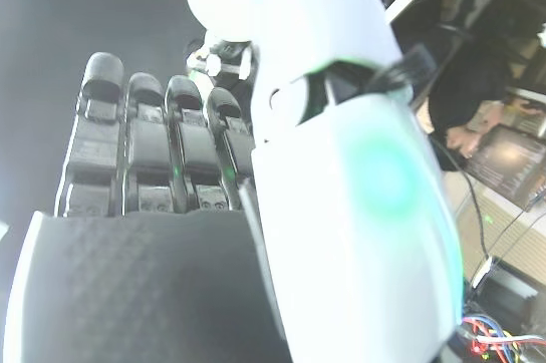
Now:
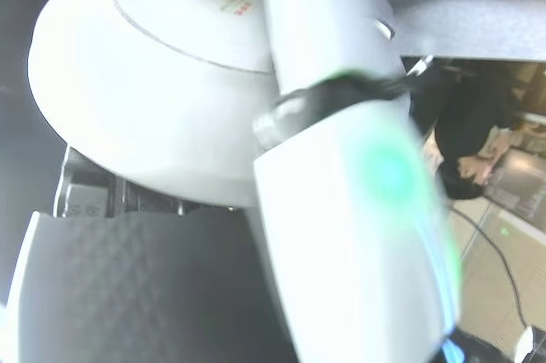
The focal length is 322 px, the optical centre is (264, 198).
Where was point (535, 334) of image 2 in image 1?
[499, 262]
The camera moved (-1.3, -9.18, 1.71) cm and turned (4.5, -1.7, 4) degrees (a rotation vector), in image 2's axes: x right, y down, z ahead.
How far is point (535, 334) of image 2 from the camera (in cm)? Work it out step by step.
Same point in image 1: (499, 262)
Lens distortion: too large to triangulate
Depth by eye ≈ 45.6 cm
